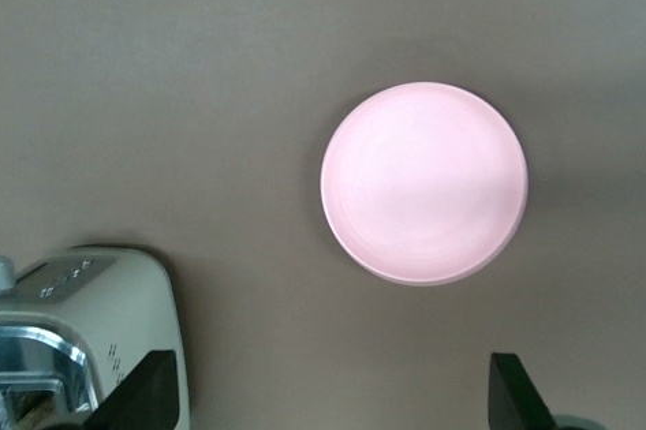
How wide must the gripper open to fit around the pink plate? 199 millimetres
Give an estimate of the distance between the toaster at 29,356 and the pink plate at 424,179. 365 millimetres
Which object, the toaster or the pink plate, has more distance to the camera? the pink plate
